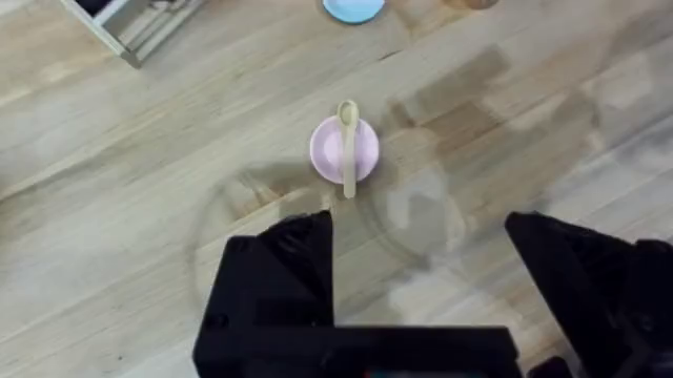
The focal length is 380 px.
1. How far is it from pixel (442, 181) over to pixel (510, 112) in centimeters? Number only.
12.0
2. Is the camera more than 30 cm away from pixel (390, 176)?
yep
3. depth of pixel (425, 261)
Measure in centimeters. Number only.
45.0
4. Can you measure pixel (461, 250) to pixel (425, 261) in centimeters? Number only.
4.5
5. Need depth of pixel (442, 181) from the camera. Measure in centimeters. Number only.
45.5
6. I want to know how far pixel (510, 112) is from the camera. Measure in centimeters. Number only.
46.4
